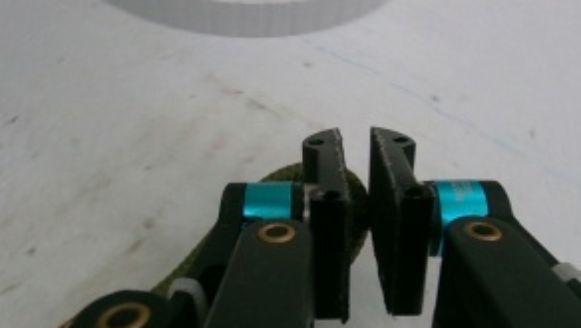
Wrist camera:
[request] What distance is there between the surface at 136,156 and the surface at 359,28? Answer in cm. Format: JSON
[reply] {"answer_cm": 10.1}
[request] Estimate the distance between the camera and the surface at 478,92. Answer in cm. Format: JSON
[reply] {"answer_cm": 16.4}
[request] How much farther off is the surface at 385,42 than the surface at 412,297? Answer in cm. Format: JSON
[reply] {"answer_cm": 8.8}
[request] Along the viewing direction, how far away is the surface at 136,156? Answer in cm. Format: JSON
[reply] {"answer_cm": 13.5}
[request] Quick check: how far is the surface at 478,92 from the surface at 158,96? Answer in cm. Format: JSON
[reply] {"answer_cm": 11.8}
